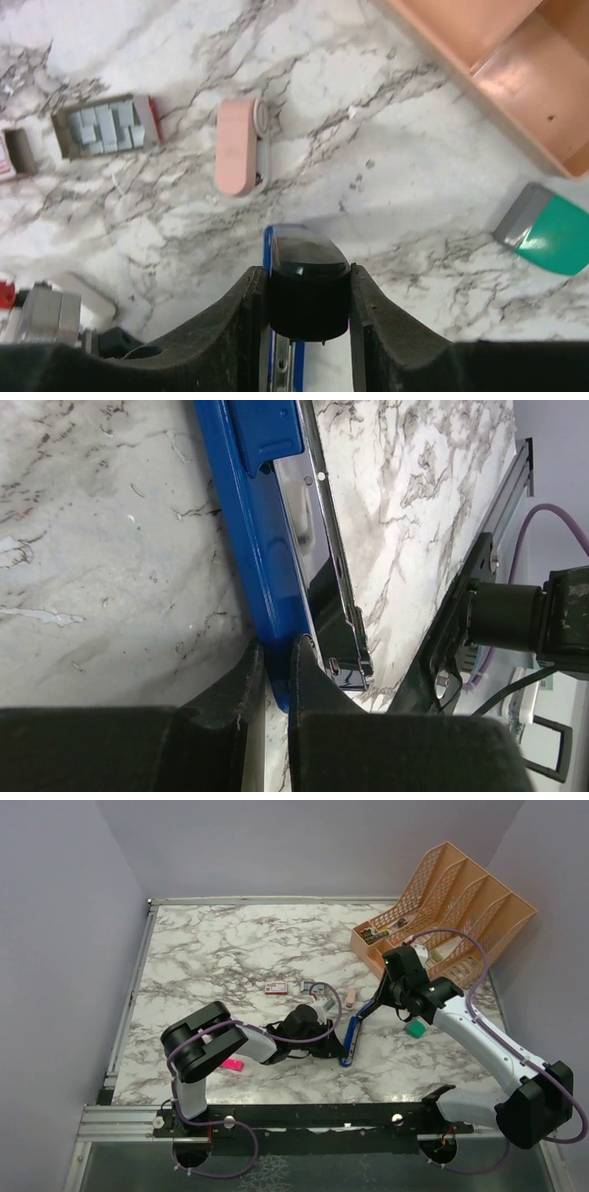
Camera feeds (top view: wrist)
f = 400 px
Along the gripper's forward direction, how far do the fingertips have left to the staples at (107, 124)? approx. 16.4 centimetres
How far is the staples at (107, 124) displaced sideways from the gripper fingers? left by 15.5 centimetres
